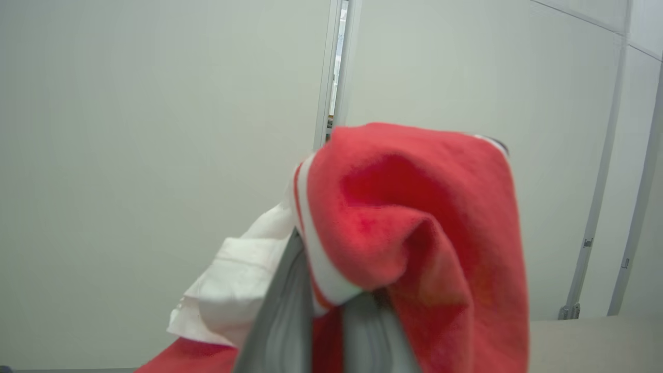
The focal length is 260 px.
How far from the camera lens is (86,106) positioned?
0.54 metres

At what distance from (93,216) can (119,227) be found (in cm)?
6.0

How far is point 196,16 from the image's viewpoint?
1.844ft

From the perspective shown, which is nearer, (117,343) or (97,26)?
(97,26)

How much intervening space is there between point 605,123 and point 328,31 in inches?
42.42

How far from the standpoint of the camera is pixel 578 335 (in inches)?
19.98

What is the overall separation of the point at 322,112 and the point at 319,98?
0.04 metres

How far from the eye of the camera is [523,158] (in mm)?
829

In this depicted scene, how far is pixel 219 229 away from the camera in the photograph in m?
0.65

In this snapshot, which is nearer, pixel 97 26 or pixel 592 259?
pixel 97 26

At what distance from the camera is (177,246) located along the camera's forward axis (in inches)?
24.68

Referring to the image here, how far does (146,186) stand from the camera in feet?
1.93

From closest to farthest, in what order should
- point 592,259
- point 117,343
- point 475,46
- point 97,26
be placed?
1. point 97,26
2. point 117,343
3. point 475,46
4. point 592,259

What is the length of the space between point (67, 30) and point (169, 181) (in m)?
0.38

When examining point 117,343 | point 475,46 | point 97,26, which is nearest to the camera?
point 97,26

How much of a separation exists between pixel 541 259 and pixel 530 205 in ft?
0.76

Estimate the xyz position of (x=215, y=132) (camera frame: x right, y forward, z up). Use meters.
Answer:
(-0.274, 0.609, 0.130)

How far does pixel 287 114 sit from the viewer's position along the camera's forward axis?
25.39 inches

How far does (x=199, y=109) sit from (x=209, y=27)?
0.19m

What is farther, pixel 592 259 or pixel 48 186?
pixel 592 259

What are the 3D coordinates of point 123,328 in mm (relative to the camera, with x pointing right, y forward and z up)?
(-521, 621, -361)

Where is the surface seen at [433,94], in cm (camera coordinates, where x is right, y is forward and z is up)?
(29.9, 72.1, 26.5)

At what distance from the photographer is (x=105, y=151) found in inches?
21.91
